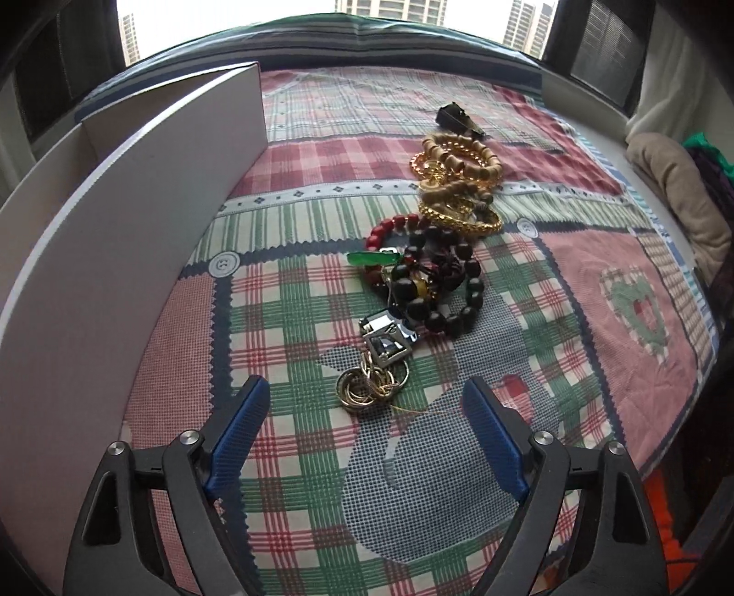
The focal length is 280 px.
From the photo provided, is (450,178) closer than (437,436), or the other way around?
(437,436)

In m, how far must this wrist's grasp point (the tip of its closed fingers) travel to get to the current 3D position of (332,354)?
0.03

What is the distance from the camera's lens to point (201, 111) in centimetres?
13.5

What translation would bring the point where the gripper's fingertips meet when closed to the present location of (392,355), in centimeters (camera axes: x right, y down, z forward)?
(1.4, -0.9, 0.8)

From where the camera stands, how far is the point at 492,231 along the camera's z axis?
20.1 centimetres

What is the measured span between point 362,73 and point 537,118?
14.51 inches

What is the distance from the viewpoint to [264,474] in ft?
0.36

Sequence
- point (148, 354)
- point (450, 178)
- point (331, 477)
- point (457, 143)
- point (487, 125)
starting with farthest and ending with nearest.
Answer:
point (487, 125)
point (457, 143)
point (450, 178)
point (148, 354)
point (331, 477)

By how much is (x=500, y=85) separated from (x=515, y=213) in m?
0.56

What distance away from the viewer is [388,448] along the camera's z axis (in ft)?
0.40

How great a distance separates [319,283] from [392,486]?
12.0 centimetres

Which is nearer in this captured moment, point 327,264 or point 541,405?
point 541,405

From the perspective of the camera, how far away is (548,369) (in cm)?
15.0

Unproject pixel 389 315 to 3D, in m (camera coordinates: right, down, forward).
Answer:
(0.013, 0.006, 0.152)

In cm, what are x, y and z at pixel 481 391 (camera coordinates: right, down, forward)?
(4.4, 3.3, 9.6)

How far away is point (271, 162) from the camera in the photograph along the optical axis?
236mm

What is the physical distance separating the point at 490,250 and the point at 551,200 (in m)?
0.14

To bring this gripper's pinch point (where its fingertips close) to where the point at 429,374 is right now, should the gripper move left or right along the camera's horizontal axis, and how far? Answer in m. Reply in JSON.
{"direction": "right", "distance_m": 0.034}

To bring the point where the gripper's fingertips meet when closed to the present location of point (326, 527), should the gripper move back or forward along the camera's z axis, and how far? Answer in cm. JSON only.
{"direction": "back", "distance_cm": 3.2}

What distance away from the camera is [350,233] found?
7.59 inches

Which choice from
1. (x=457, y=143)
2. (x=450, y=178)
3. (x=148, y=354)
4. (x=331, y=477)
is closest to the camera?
(x=331, y=477)

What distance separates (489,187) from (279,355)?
0.24 meters

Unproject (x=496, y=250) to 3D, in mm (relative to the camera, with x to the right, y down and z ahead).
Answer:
(99, -41, 195)

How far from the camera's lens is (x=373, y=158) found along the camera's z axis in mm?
246

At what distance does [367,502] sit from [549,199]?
313 mm

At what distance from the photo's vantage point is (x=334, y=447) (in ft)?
0.40
